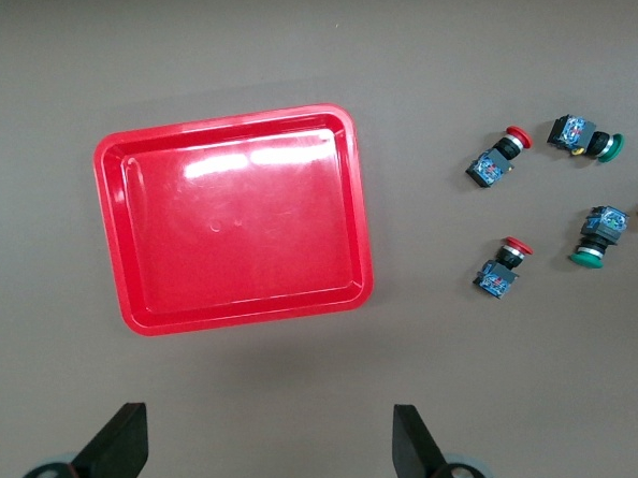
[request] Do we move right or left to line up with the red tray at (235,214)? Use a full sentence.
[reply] To center on the red tray at (235,214), the arm must translate left.
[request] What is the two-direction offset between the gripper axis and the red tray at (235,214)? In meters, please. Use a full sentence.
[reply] To line the gripper up with the red tray at (235,214) in its own frame, it should move 0.073 meters to the left and 0.083 meters up.
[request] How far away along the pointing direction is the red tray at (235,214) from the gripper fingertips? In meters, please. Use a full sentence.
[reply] The axial distance from the jaws to the red tray at (235,214) is 0.398 meters.
